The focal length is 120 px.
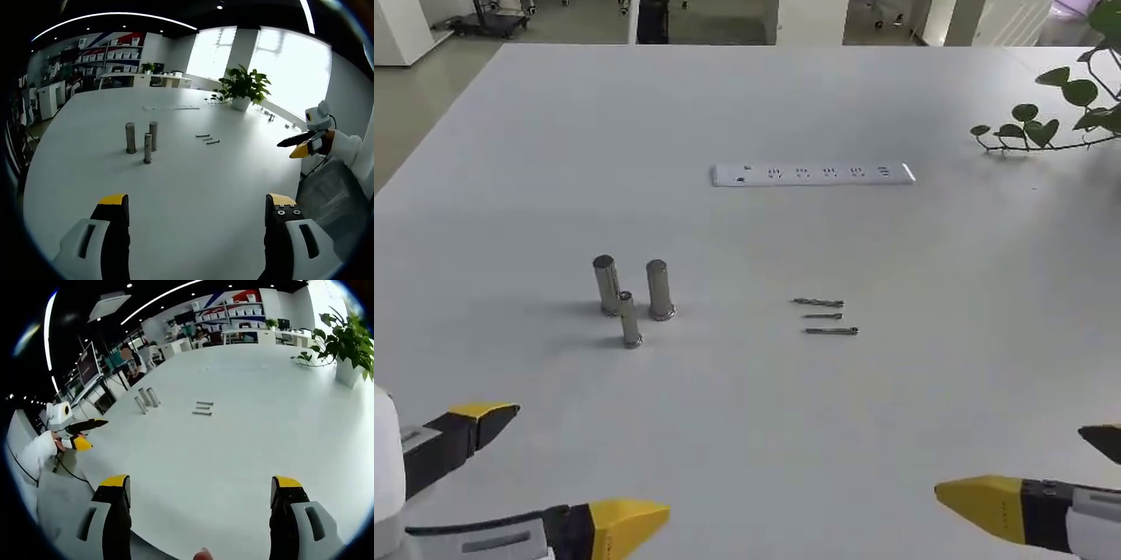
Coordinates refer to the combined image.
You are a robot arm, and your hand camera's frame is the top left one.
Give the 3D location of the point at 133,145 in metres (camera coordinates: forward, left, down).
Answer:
(0.241, 0.132, 0.006)

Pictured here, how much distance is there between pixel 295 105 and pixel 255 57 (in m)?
1.360

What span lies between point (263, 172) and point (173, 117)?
14.12 inches

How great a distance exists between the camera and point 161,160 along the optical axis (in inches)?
9.94

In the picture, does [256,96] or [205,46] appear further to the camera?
[205,46]

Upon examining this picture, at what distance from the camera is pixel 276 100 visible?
6.465ft

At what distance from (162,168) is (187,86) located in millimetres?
3308

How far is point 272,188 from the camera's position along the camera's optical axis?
243mm

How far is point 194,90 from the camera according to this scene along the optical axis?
121.1 centimetres

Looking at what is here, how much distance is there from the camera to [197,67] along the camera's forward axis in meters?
3.462

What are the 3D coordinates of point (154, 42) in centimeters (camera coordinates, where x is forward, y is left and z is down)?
(374.1, 173.0, -426.7)

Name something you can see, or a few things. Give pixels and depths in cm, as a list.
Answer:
- white pot [241,104]: 85.2 cm

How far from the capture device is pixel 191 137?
1.179 feet

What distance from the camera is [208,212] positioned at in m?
0.173

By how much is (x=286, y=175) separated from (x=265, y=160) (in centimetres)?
9.3

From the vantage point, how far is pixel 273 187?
0.247 meters

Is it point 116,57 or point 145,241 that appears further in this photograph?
point 116,57

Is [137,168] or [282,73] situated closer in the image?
[137,168]
